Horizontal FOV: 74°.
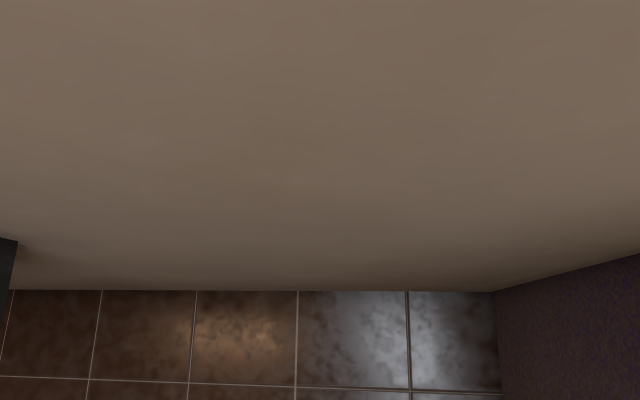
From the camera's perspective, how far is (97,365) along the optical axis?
1.220 m

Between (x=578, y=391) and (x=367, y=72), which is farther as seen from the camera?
(x=578, y=391)

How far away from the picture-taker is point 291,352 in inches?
45.42

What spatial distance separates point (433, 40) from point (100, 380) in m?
1.387

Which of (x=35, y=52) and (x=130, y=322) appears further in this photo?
(x=130, y=322)

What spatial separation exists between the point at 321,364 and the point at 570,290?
2.251 ft

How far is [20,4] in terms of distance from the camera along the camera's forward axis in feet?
0.354

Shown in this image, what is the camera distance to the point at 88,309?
1270 mm

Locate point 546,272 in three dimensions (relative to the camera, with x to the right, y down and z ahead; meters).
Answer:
(0.358, 0.114, 0.670)

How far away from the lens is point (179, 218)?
13.36 inches

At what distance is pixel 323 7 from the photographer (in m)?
0.107

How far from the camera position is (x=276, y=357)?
1.156 meters

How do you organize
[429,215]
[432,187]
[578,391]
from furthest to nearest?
[578,391], [429,215], [432,187]

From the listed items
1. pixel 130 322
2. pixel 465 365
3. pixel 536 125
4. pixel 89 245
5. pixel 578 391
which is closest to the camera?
pixel 536 125

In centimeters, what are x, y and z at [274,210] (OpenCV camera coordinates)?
(-3.3, 0.8, 31.0)

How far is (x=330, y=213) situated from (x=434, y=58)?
7.78 inches

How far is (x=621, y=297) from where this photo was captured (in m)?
0.511

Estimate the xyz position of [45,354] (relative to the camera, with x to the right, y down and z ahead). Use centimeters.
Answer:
(-80.9, 45.6, 125.1)

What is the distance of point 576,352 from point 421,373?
525 mm

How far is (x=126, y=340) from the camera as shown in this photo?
4.027 ft

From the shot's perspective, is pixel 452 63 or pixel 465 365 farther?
pixel 465 365

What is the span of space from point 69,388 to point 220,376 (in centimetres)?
45.0

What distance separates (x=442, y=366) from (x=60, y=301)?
1128 mm
